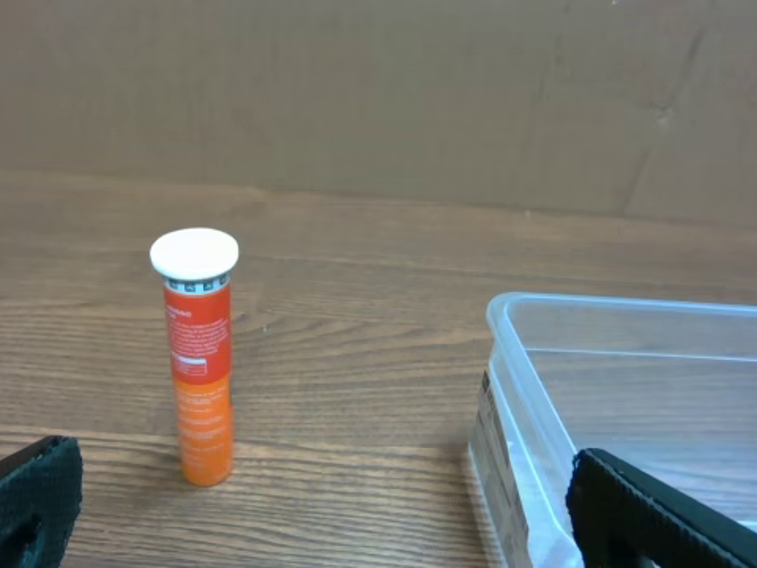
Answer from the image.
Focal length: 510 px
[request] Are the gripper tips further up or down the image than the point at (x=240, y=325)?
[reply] down
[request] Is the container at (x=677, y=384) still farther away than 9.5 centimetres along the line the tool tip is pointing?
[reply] yes
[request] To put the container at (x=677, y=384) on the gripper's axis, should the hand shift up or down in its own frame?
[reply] down
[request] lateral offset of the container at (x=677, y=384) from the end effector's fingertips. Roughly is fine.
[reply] right by 8 inches
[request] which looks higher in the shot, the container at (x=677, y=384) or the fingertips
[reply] the container at (x=677, y=384)
